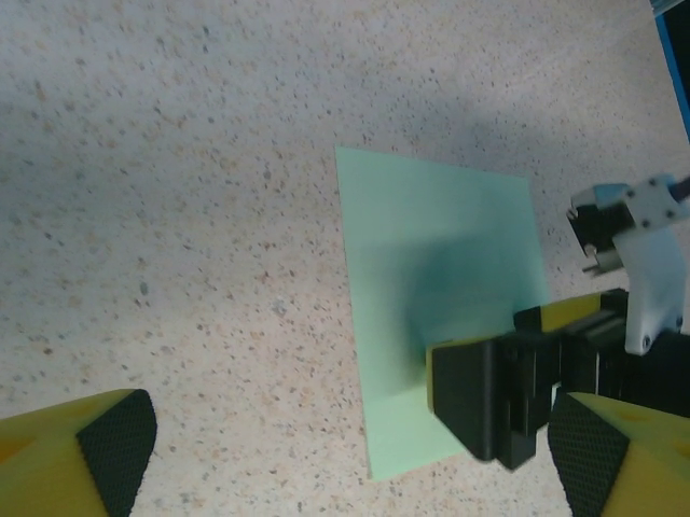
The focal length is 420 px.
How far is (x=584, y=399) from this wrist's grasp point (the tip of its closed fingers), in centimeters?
4.8

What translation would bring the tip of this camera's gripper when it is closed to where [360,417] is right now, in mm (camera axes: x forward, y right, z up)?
(132, 7, -51)

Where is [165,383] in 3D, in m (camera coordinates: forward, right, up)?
(0.179, -0.077, -0.054)

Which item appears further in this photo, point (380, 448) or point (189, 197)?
point (380, 448)

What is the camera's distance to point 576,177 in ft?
1.31

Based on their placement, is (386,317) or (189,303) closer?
(189,303)

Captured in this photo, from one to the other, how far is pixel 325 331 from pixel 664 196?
17.3 centimetres

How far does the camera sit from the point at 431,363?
0.723 ft

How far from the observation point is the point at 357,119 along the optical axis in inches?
10.53

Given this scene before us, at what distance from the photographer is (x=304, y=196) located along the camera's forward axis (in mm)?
235

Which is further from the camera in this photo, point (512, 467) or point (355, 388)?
point (355, 388)

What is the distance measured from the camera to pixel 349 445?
218 millimetres

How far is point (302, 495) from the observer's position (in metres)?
0.20

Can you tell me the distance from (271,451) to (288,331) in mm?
57

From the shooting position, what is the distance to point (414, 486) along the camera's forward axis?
234 mm

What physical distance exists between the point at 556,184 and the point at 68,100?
0.37m

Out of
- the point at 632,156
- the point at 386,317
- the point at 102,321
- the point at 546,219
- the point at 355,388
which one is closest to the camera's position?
the point at 102,321

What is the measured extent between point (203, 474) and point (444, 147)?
25.4 centimetres

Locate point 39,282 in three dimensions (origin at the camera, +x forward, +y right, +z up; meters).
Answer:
(0.163, -0.120, -0.010)

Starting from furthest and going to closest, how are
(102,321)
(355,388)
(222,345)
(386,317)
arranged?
(386,317), (355,388), (222,345), (102,321)

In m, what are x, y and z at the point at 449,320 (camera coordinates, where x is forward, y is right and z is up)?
(0.273, 0.068, -0.041)

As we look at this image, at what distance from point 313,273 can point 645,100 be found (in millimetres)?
550

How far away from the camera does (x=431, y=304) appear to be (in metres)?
0.27

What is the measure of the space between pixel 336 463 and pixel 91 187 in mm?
174

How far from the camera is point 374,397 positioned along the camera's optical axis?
232 mm

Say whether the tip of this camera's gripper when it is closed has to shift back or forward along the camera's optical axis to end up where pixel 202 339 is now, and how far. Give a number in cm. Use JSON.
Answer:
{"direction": "forward", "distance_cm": 9.7}

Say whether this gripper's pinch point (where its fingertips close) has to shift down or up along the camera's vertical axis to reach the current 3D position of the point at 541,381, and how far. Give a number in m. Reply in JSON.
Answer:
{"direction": "down", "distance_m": 0.019}
